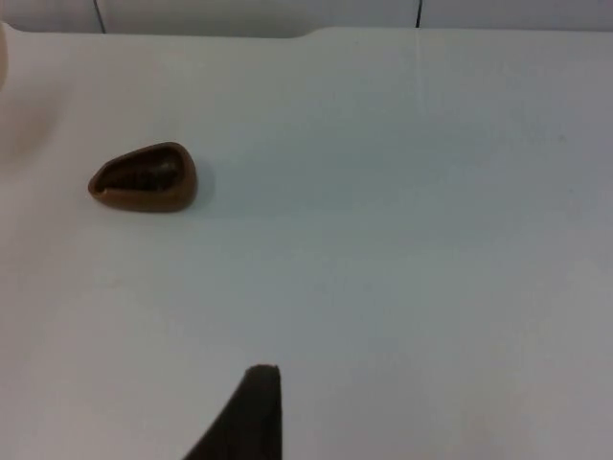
Work out how far the small brown teardrop-shaped cup at (149, 179) is from the camera's viewpoint.
[A] 242.0 centimetres
[B] 88.3 centimetres
[C] 53.4 centimetres
[D] 146.2 centimetres

[C] 53.4 centimetres

